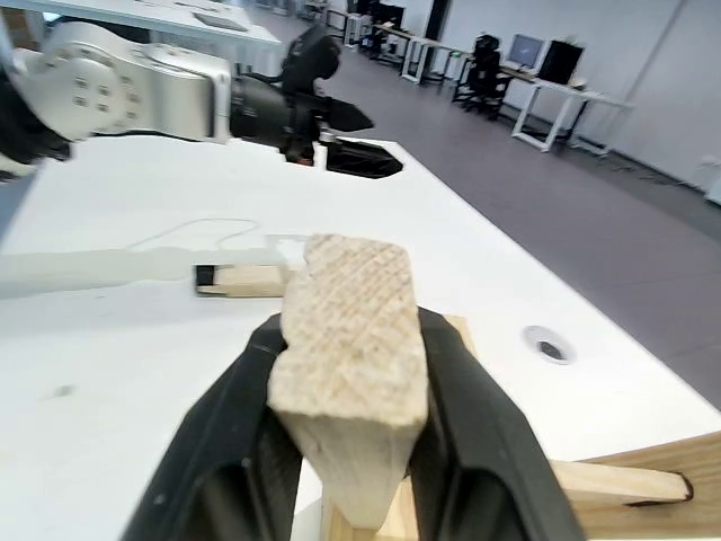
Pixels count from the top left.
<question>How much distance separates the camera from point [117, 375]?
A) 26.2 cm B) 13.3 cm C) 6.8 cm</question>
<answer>A) 26.2 cm</answer>
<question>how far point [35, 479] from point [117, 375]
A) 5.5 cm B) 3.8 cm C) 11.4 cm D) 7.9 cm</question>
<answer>D) 7.9 cm</answer>
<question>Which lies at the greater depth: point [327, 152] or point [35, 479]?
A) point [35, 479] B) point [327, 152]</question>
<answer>B) point [327, 152]</answer>
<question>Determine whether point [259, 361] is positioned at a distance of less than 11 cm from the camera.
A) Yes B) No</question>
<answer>A) Yes</answer>
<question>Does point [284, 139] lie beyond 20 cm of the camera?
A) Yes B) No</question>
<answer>A) Yes</answer>
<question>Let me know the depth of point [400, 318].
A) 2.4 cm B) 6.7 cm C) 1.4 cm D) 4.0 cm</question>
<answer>B) 6.7 cm</answer>
